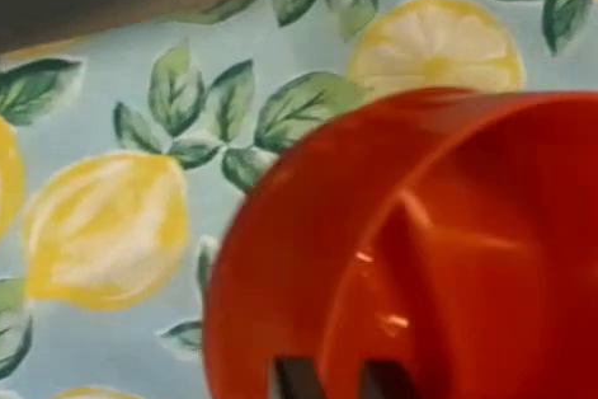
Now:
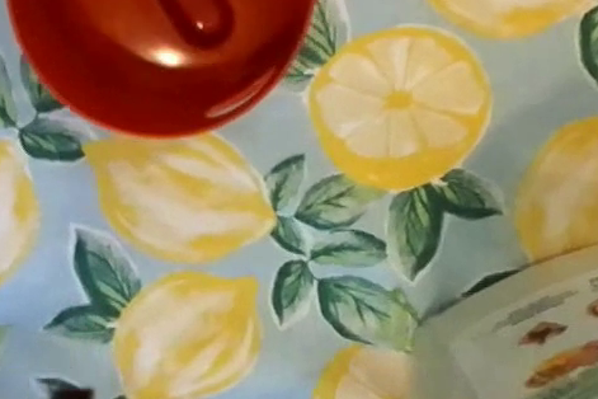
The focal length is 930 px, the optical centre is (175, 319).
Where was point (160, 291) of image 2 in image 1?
out of view
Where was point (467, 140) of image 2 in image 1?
hidden
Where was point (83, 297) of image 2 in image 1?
out of view
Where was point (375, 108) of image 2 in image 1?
hidden
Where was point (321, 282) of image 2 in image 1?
out of view
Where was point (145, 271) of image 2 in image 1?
out of view
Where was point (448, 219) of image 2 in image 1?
out of view
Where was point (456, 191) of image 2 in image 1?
out of view
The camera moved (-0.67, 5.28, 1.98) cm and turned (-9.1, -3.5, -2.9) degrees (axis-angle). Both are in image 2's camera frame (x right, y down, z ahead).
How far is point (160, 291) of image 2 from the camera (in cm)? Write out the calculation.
In image 1: out of view, so can't triangulate
Estimated depth ≈ 46.4 cm
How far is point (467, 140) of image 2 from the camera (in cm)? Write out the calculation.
In image 1: hidden, so can't triangulate
Estimated depth ≈ 42.8 cm
